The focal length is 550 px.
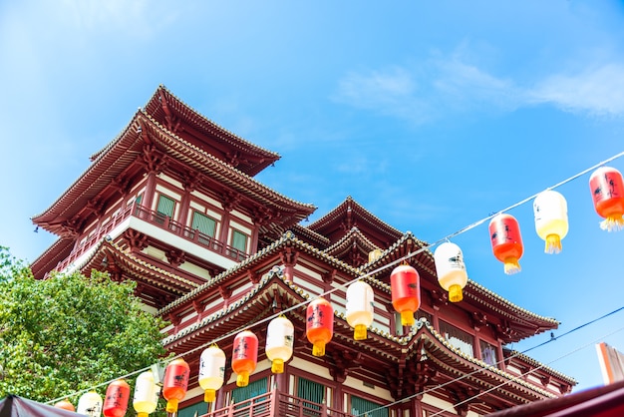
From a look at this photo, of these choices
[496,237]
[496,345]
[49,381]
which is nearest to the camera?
[496,237]

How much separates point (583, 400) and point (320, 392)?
495 inches

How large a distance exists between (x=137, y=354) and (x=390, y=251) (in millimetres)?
9548

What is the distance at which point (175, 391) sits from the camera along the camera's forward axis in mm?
11430

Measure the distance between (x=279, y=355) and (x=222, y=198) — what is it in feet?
55.9

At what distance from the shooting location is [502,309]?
75.4 ft

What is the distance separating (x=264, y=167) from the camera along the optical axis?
31.0m

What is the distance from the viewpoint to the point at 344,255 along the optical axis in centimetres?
2864

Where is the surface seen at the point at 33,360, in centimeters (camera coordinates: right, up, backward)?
(-660, -360, -1305)

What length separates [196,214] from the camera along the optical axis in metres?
25.3

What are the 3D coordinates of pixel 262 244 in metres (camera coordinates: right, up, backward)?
(-2.76, -2.03, -30.77)

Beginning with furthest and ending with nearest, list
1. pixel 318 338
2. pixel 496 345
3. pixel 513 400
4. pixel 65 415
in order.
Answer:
pixel 496 345 → pixel 513 400 → pixel 318 338 → pixel 65 415

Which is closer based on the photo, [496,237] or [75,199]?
[496,237]

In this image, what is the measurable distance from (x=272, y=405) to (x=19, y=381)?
571 centimetres

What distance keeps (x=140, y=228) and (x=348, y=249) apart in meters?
10.6

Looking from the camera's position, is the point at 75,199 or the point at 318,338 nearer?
the point at 318,338

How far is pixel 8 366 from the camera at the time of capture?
1221cm

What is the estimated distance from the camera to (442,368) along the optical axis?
1680cm

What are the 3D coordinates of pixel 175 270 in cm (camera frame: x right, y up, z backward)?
(-568, -260, -2302)

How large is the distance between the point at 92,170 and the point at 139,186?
272 cm

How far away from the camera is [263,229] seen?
28734 millimetres

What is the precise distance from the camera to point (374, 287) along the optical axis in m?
19.3

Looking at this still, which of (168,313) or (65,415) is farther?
(168,313)
